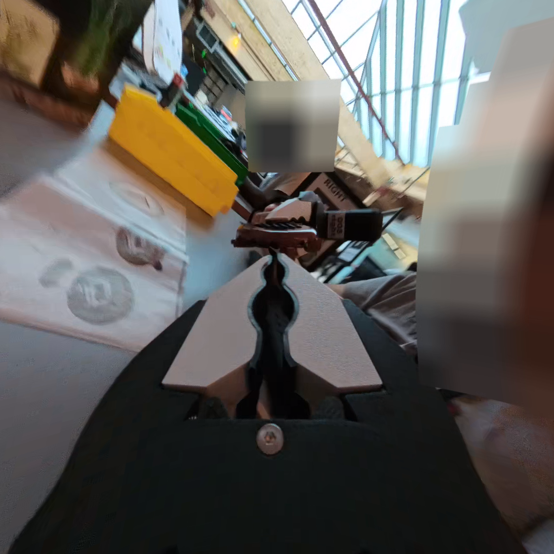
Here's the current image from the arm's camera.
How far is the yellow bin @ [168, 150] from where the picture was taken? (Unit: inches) Approximately 20.0 in.
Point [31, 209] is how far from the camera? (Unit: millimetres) Approximately 222 mm.
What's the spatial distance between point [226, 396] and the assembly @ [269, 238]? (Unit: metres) Approximately 0.145 m.
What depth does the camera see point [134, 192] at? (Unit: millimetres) Approximately 397 mm.
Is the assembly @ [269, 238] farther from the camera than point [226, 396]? Yep.
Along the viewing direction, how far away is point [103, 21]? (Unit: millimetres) Approximately 344 mm.
